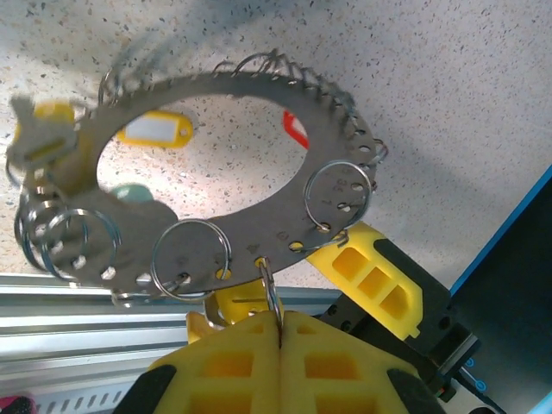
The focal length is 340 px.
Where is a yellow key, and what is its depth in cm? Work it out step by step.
Position in the image: (155, 129)
Edge pixels: (154, 146), (157, 111)
Span in pixels = √((157 - 154)² + (146 - 111)²) = 35 px
Actual span ≈ 2.3 cm
Distance = focal length × actual span / span in pixels = 340 × 2.3 / 35 = 22.3 cm
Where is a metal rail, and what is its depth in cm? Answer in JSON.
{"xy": [78, 302], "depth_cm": 25.4}
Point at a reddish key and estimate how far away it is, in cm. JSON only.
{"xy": [294, 132], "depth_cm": 26.4}
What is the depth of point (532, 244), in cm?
60.7
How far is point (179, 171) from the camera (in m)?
0.23
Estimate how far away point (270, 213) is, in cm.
12.8
